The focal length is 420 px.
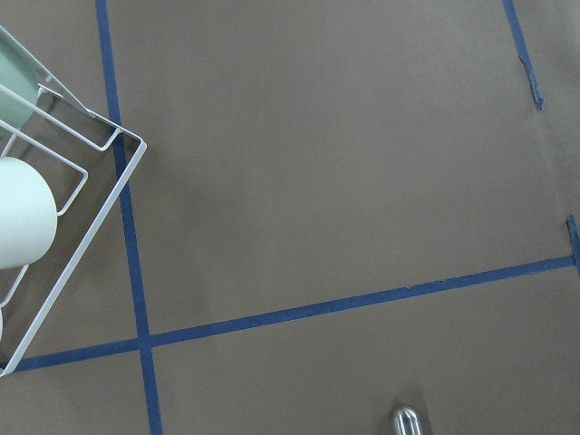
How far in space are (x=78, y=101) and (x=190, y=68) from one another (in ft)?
0.340

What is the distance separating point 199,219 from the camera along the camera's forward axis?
377 mm

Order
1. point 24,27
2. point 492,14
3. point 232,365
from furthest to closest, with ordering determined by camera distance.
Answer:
point 492,14, point 24,27, point 232,365

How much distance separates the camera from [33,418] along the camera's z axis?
0.346 meters

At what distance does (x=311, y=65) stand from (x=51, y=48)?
244 mm

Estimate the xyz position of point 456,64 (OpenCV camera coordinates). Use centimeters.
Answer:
(16.3, -15.3, 41.4)

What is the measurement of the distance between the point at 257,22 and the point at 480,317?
0.347m

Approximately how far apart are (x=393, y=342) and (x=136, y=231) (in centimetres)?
24.7

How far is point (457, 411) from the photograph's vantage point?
365 mm

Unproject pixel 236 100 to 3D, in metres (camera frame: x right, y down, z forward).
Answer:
(-0.050, -0.112, 0.396)

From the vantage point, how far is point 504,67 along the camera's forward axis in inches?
16.40

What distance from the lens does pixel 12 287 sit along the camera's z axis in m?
0.357

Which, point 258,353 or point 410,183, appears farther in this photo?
point 410,183

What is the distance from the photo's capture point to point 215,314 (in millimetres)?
366

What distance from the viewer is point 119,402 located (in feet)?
1.153

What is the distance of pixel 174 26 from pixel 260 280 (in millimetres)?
255

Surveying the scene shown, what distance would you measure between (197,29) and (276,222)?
20.1 cm

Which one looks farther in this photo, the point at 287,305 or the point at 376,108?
the point at 376,108

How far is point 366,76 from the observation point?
407 millimetres

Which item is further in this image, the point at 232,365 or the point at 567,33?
the point at 567,33

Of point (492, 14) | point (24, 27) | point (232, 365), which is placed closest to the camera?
point (232, 365)

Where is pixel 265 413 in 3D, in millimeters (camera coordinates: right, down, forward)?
(-21, 164, 357)

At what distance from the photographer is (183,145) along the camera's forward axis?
386 millimetres
